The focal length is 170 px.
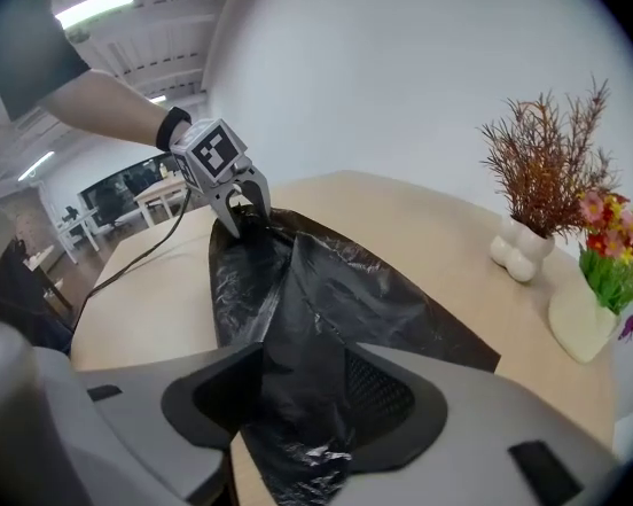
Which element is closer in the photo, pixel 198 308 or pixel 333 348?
pixel 333 348

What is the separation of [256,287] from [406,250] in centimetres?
23.6

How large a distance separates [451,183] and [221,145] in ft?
2.285

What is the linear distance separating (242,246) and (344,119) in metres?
0.838

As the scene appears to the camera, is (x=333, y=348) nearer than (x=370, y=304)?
Yes

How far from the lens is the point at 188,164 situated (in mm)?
180

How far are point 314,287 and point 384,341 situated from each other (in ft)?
0.287

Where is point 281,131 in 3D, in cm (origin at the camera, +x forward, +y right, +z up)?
(117.3, -26.0, 95.5)

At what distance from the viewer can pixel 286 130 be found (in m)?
1.125

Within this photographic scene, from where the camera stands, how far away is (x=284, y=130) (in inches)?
44.51

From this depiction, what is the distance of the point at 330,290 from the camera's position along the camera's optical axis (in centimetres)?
18.1

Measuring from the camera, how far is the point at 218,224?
0.939 feet

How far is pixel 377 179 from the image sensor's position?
26.52 inches

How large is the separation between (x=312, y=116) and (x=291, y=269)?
106.7cm

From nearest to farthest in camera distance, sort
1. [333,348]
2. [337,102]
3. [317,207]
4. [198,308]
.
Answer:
[333,348], [198,308], [317,207], [337,102]

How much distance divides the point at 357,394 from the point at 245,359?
0.065m

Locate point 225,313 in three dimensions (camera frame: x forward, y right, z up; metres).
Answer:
(0.161, -0.095, -0.064)

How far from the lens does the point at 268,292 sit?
180mm

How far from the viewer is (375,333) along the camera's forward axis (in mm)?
146

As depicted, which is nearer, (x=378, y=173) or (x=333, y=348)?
(x=333, y=348)

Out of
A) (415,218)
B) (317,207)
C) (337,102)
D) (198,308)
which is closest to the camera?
(198,308)

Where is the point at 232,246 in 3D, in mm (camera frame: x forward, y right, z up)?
(280, -146, 12)

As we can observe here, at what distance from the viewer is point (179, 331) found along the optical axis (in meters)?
0.160
